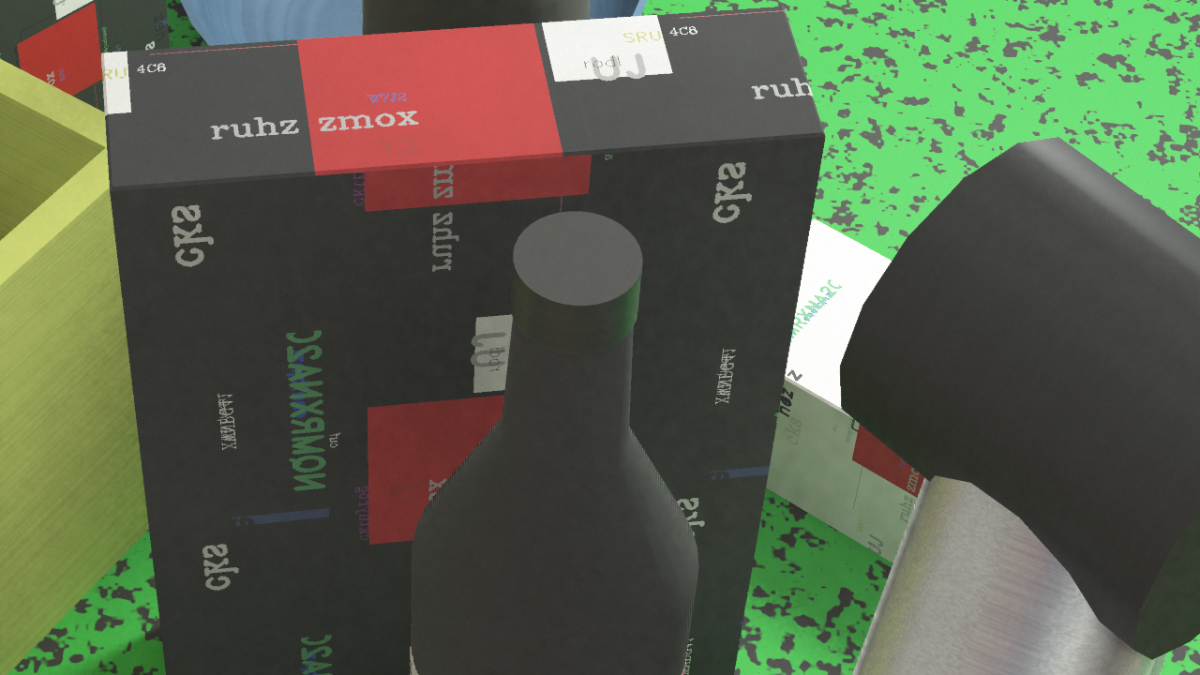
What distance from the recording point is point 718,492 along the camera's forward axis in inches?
31.47

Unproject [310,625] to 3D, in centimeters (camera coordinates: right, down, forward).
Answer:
(-9.1, 9.0, 81.6)

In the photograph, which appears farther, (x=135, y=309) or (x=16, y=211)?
(x=16, y=211)

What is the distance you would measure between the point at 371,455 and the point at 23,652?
0.188m

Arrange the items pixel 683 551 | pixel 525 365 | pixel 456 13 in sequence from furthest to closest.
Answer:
pixel 456 13 > pixel 683 551 > pixel 525 365

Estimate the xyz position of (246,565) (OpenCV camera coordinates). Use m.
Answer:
(-0.107, 0.069, 0.787)

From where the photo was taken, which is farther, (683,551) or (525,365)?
(683,551)

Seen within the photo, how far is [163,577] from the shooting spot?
2.575 ft

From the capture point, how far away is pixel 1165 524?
0.465 m

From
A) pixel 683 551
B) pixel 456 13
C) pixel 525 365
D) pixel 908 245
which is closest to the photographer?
pixel 908 245

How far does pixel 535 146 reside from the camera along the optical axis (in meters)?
0.680

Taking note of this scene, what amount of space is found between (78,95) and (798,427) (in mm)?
285

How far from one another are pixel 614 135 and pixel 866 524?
0.916 feet

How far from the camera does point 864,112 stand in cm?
108.0

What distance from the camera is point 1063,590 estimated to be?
48.9cm

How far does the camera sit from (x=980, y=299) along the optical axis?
48.7 centimetres

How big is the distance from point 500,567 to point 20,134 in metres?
0.263

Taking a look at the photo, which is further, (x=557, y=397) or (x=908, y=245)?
(x=557, y=397)

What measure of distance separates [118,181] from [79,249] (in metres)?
0.133

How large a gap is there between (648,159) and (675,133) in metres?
0.010

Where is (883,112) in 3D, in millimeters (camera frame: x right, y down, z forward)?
(118, -93, 1081)

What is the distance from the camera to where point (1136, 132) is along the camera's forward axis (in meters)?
1.082

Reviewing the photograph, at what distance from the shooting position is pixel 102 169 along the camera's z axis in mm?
795
